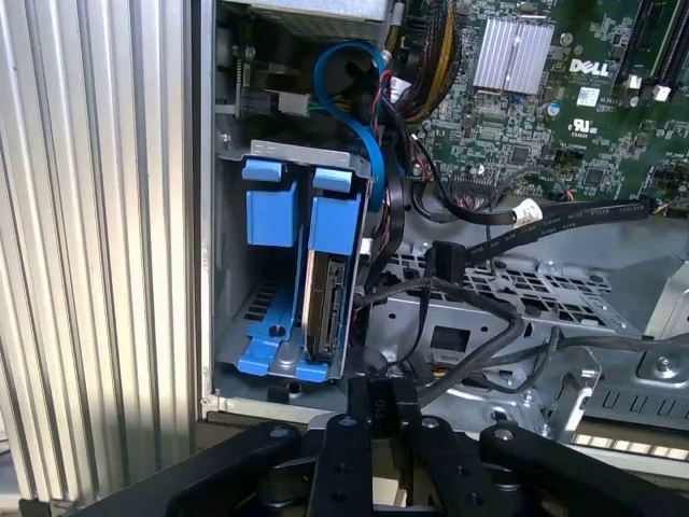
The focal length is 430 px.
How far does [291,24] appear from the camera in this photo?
0.621 ft

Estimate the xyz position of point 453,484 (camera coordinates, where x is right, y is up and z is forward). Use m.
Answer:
(0.020, -0.042, 0.080)

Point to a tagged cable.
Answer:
(524,211)

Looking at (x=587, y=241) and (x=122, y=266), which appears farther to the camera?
(x=122, y=266)

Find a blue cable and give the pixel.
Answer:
(376, 158)

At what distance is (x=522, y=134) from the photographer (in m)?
0.30

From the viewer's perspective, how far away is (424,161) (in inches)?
12.37

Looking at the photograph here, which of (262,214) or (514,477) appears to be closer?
(514,477)

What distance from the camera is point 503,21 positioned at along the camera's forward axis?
27.2 centimetres

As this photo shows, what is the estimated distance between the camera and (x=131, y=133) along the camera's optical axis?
1.116 feet

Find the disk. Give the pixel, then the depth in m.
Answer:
[323,303], 0.219 m

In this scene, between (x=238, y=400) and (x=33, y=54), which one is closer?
(x=238, y=400)

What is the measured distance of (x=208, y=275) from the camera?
19.7cm

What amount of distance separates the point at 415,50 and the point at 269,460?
0.832 ft

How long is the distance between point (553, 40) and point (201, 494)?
1.054 feet

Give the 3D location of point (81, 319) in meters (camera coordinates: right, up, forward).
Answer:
(-0.256, -0.055, 0.409)

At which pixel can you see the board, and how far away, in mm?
(602,120), 295 mm

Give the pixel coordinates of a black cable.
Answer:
[431,287]

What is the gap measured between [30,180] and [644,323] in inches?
18.99

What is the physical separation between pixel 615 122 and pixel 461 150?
0.351 feet

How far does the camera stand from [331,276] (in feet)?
0.70

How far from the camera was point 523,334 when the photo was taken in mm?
274
